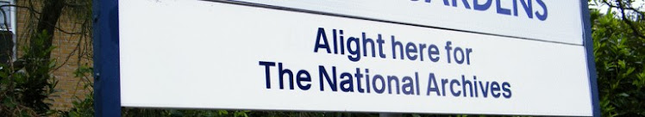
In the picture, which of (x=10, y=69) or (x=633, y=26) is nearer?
(x=10, y=69)

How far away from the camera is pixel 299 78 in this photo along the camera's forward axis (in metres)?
3.90

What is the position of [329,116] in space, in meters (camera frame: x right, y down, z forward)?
(0.05, 0.38, 6.65)

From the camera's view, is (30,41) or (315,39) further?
(30,41)

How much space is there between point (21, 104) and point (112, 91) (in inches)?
114

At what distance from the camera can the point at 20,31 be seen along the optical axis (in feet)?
28.8

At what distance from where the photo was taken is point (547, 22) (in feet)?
16.5

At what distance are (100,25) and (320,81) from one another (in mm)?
939

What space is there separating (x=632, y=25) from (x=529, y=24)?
2.97 m

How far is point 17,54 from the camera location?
7320mm

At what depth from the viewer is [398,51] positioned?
4.29 m

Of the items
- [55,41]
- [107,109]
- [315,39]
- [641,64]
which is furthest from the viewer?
[55,41]

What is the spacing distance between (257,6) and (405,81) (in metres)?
0.76

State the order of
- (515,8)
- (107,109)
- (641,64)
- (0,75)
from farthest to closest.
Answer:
1. (641,64)
2. (0,75)
3. (515,8)
4. (107,109)

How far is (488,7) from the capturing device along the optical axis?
4.75 m

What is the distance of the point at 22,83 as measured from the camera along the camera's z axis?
614 centimetres

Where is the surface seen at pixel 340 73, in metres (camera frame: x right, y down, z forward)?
(0.07, 0.06, 4.02)

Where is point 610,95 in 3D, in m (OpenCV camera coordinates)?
(2.01, 0.26, 7.04)

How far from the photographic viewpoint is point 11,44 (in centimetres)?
714

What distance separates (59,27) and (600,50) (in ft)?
13.7

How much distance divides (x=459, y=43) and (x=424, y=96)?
39 centimetres

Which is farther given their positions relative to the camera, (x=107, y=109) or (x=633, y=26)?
(x=633, y=26)

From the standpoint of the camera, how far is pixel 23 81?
6.12 m
